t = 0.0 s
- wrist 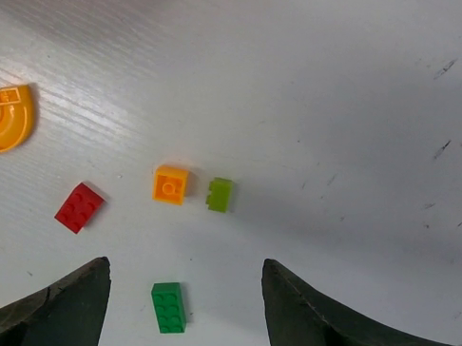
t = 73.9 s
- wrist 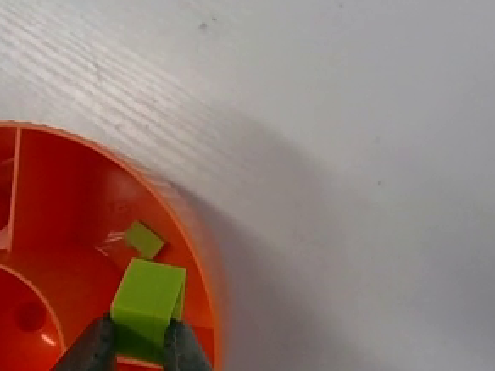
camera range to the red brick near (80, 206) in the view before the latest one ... 8.0 inches
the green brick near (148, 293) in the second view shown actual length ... 0.9 inches
